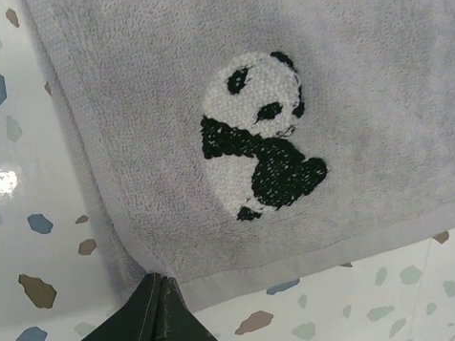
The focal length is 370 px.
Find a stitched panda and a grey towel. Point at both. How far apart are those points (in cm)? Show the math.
Stitched panda: pixel (258, 173), depth ≈ 15.2 cm
Grey towel: pixel (190, 85), depth ≈ 13.3 cm
Offset in the image plane ≈ 4.0 cm
Depth offset = 15.2 − 13.3 = 1.9 cm
Total distance = √(offset in the image plane² + depth offset²) = √(4.0² + 1.9²) = 4.4 cm
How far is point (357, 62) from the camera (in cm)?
14.5
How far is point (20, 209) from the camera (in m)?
0.139
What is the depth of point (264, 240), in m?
0.165
